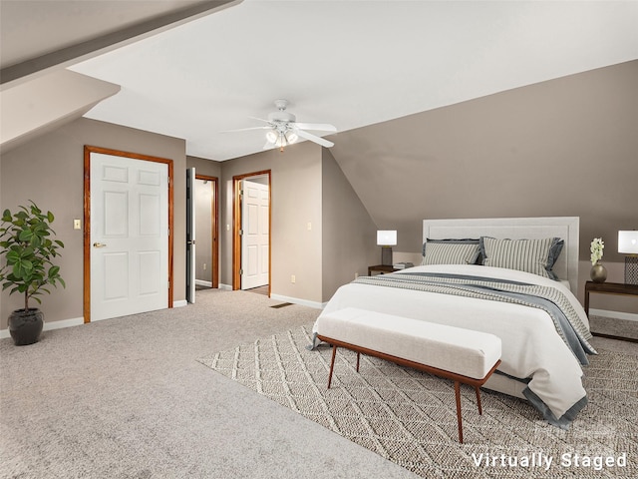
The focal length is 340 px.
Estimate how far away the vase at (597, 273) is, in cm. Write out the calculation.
Endpoints: (599, 262), (599, 283)
Physical size ≈ 22.6 cm
Size in pixels = 283 − 262 = 21 px
Depth = focal length × physical size ÷ size in pixels = 340 × 22.6 ÷ 21 = 365.9 cm
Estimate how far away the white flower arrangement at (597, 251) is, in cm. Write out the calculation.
Endpoints: (595, 238), (595, 264)
Physical size ≈ 29.7 cm
Size in pixels = 264 − 238 = 26 px
Depth = focal length × physical size ÷ size in pixels = 340 × 29.7 ÷ 26 = 388.4 cm
